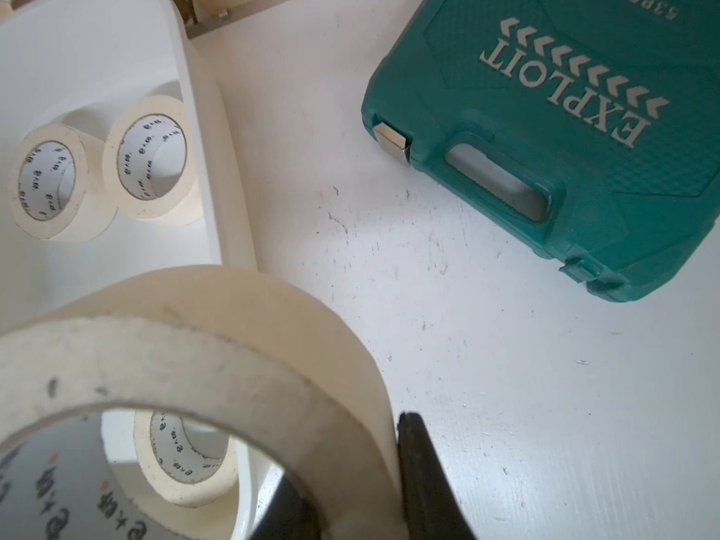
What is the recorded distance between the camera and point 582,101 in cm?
21.2

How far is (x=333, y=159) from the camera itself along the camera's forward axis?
29.9 centimetres

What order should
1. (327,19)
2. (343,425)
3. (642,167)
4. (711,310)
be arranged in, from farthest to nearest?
(327,19) > (711,310) > (642,167) > (343,425)

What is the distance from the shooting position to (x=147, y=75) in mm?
332

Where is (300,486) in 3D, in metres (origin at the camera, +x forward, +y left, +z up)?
(0.065, 0.012, -0.042)

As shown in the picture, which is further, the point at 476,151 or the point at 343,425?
the point at 476,151

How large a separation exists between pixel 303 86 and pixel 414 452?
32.1 cm

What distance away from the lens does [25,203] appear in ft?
1.088

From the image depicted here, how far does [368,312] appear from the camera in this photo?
0.941 ft

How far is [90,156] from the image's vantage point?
317 mm

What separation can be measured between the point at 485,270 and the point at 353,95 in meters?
0.196

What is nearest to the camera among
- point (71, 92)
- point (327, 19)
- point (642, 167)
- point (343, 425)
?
point (343, 425)

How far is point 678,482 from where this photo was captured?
24.0cm

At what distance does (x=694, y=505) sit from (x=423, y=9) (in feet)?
1.315

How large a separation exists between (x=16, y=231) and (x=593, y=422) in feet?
2.079

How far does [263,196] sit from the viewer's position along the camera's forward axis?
31.1 cm

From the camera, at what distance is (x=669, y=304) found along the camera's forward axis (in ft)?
0.802

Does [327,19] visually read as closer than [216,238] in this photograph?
No

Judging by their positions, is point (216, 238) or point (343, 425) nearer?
point (343, 425)

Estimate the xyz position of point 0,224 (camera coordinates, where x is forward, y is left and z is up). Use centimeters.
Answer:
(35.7, 42.4, 5.0)

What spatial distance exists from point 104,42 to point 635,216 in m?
0.477

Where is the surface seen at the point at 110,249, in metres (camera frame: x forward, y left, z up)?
(0.346, 0.283, 0.022)

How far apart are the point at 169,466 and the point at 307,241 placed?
0.233 metres
